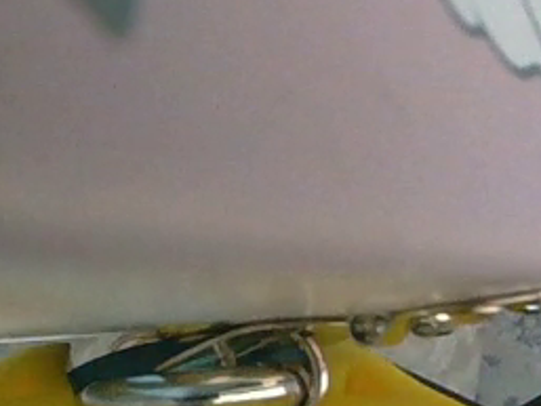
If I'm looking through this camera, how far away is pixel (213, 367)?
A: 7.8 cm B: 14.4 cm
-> A
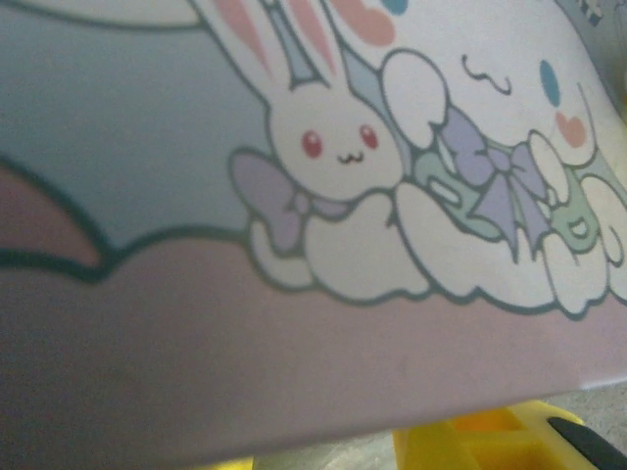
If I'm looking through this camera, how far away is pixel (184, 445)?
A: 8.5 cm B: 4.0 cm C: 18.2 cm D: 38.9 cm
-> B
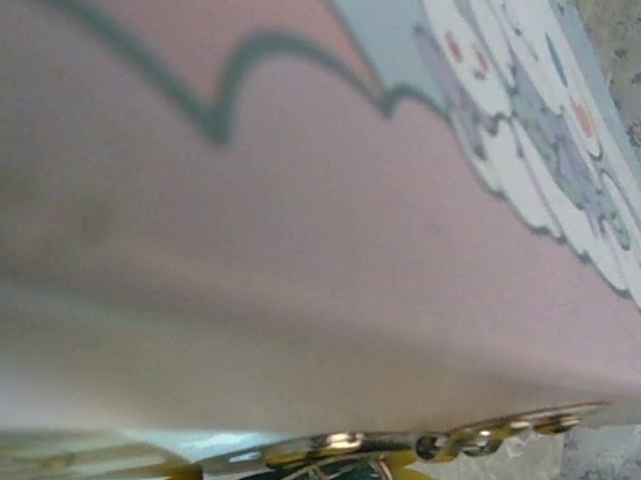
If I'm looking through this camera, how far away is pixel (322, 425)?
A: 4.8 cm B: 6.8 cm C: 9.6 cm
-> B
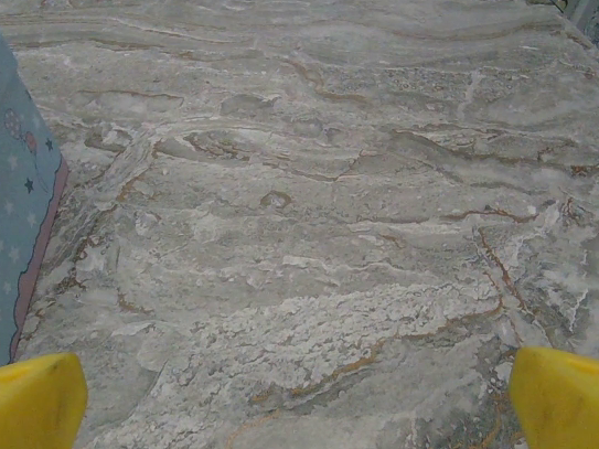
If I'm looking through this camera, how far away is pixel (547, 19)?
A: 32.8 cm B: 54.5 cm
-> A
